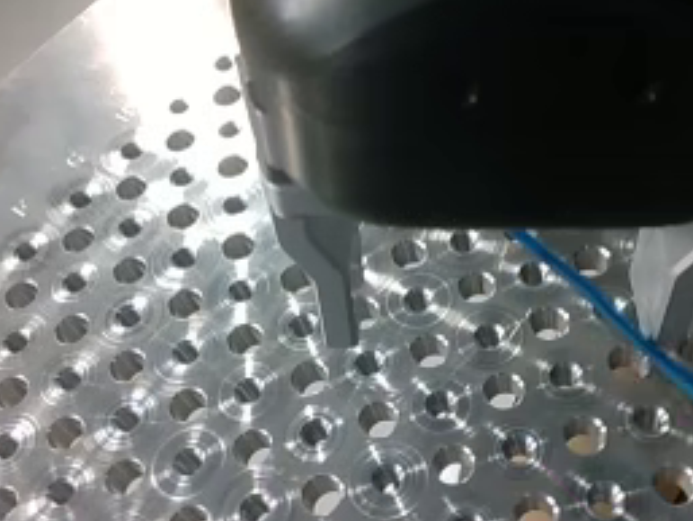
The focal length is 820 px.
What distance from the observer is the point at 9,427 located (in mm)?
200

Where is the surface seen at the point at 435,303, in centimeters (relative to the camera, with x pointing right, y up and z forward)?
(2.1, -1.0, 19.4)

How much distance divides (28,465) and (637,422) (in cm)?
13.6

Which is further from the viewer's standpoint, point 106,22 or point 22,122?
point 106,22

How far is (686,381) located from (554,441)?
0.031 metres

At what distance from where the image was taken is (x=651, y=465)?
0.160 meters

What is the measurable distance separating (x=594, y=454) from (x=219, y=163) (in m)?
0.131

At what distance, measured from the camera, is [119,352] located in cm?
20.6

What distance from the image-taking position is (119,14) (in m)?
0.284

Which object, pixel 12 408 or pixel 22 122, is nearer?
pixel 12 408

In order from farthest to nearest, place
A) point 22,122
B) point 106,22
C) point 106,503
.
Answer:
point 106,22 → point 22,122 → point 106,503

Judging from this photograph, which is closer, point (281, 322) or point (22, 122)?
point (281, 322)

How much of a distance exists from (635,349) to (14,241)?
166 millimetres

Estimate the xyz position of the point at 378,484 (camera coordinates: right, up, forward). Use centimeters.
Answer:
(0.7, -4.7, 17.2)

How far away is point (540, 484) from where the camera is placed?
16.4cm

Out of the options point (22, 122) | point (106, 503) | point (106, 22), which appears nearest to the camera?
point (106, 503)

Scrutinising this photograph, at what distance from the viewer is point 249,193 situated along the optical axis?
227mm

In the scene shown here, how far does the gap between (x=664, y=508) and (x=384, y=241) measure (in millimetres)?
92

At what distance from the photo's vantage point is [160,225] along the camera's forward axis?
0.227 m

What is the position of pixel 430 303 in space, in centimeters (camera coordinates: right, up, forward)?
(2.0, -1.0, 19.5)

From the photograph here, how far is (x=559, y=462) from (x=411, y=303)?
0.053m

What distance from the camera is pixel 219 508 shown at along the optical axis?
0.579 feet

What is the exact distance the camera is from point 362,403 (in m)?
0.184
